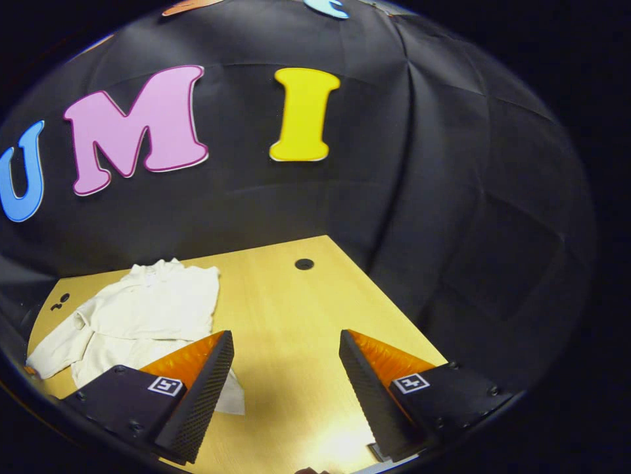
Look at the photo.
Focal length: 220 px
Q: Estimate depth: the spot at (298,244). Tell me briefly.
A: The spot at (298,244) lies at roughly 69 centimetres from the camera.
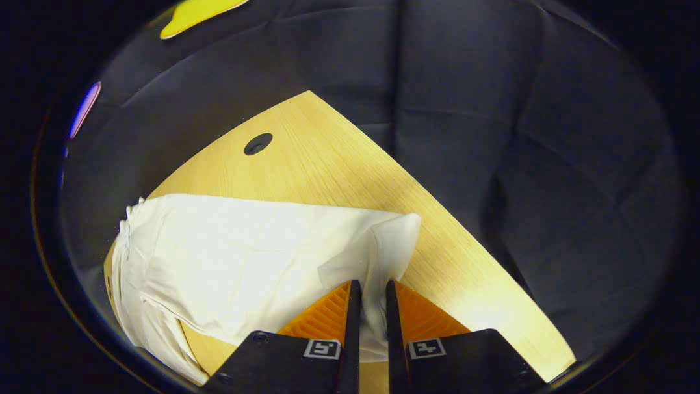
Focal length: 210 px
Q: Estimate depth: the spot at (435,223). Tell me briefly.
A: The spot at (435,223) lies at roughly 17 centimetres from the camera.
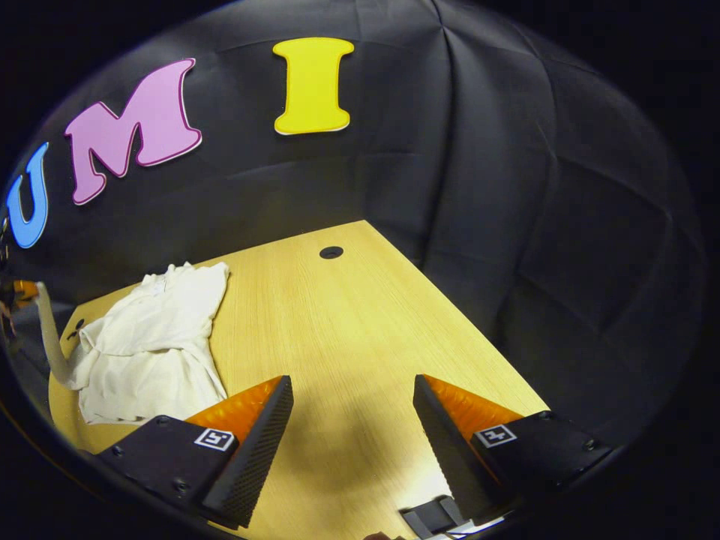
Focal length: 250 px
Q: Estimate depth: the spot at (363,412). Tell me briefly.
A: The spot at (363,412) lies at roughly 24 centimetres from the camera.
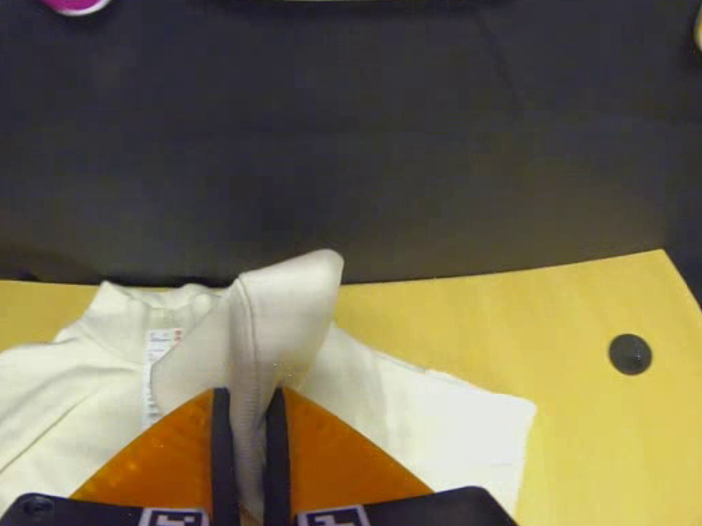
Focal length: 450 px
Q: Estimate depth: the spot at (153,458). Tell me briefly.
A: The spot at (153,458) lies at roughly 9 centimetres from the camera.
